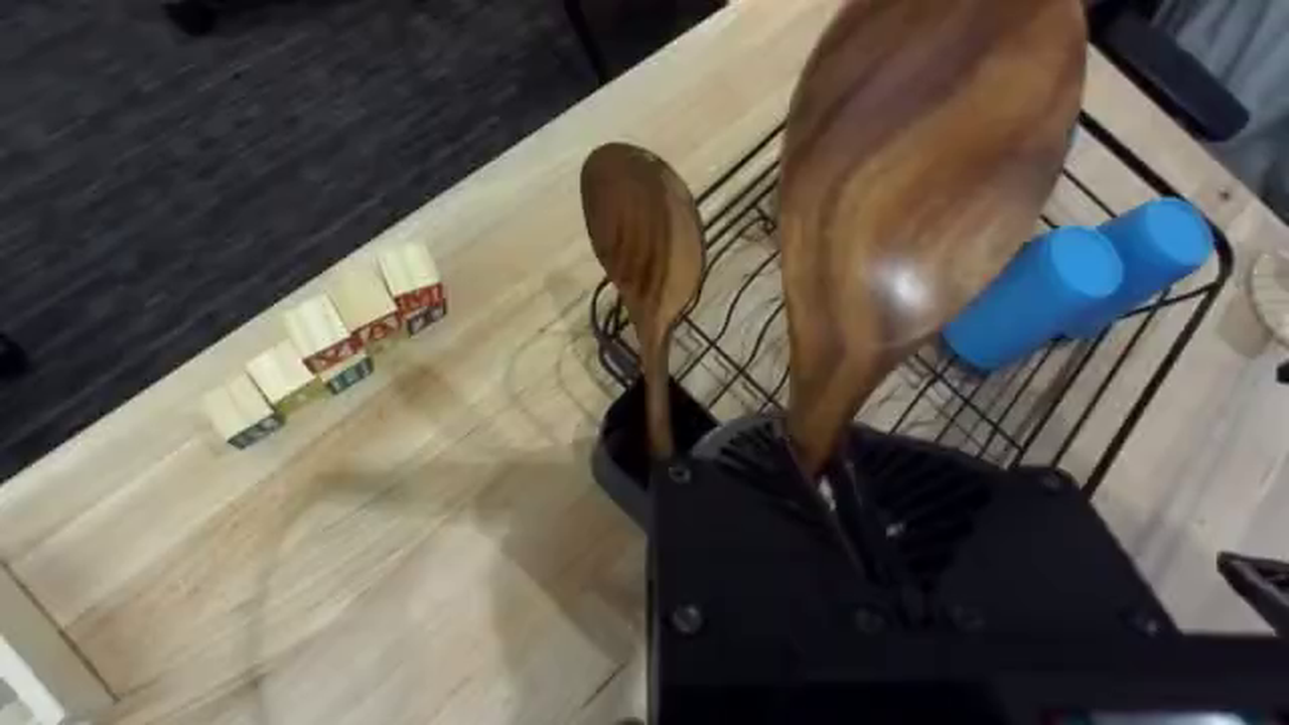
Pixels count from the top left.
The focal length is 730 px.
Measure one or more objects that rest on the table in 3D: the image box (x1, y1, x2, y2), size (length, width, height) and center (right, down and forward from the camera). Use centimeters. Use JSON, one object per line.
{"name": "small wooden toy block", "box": [284, 296, 363, 375], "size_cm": [3.5, 3.2, 5.9], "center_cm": [-19.1, -1.0, 44.2]}
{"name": "small wooden toy block", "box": [203, 375, 284, 449], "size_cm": [3.4, 3.0, 2.9], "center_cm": [-23.7, 3.1, 43.3]}
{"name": "small wooden toy block", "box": [330, 266, 401, 354], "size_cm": [3.9, 3.0, 5.9], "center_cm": [-17.1, -2.8, 45.3]}
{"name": "small wooden toy block", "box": [246, 340, 326, 419], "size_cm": [3.5, 3.0, 3.0], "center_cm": [-21.6, 1.2, 44.4]}
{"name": "small wooden toy block", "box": [379, 244, 447, 336], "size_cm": [3.7, 3.0, 5.9], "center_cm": [-14.6, -4.4, 46.4]}
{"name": "small wooden toy block", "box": [318, 352, 375, 395], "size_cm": [3.0, 1.1, 2.7], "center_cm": [-18.3, 0.8, 45.4]}

